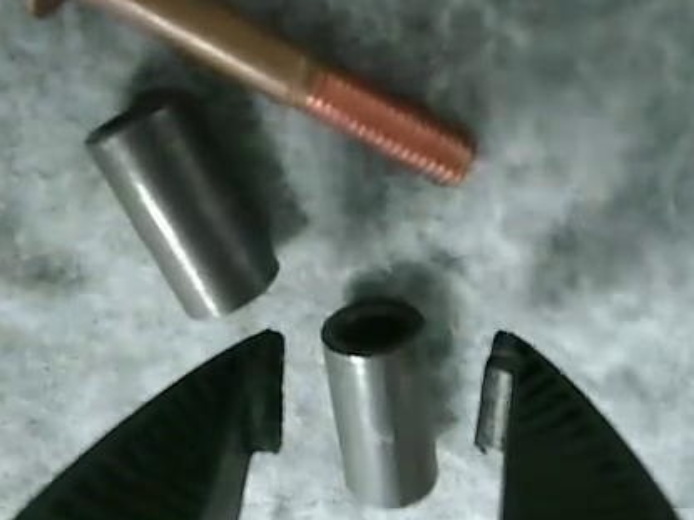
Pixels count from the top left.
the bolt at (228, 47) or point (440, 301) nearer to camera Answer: the bolt at (228, 47)
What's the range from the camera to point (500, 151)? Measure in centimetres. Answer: 12.0 centimeters
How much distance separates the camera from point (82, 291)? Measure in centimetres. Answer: 14.0 centimeters
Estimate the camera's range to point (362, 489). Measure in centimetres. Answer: 13.9 centimeters
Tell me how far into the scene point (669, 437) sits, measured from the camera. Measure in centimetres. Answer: 14.3 centimeters
